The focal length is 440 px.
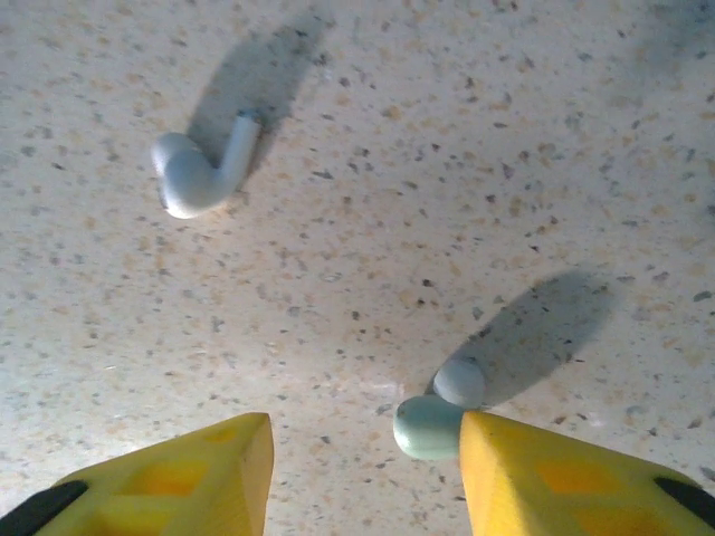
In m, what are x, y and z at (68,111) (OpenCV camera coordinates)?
(-0.085, -0.048, 0.127)

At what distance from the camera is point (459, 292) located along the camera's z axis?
0.109m

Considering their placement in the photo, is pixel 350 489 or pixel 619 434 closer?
pixel 619 434

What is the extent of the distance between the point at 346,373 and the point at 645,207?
0.083 metres

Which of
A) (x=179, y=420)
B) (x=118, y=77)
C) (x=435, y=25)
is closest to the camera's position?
(x=435, y=25)

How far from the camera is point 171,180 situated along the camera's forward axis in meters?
0.108

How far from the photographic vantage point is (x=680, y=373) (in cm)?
9.9

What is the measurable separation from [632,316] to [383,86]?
0.078 metres

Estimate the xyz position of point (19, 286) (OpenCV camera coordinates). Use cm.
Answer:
(-11.6, 0.5, 14.8)

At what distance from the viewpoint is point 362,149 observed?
107 millimetres

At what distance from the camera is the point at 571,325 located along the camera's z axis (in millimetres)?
103

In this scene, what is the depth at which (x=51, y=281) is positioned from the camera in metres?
0.143

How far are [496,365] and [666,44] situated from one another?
0.078 metres

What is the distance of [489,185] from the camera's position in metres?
0.101

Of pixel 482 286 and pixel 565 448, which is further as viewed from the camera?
pixel 482 286

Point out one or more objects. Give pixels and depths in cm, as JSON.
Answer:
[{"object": "white stemmed earbud", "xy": [201, 170], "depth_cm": 11.0}]

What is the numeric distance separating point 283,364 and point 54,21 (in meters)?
0.117

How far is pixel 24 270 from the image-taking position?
145mm
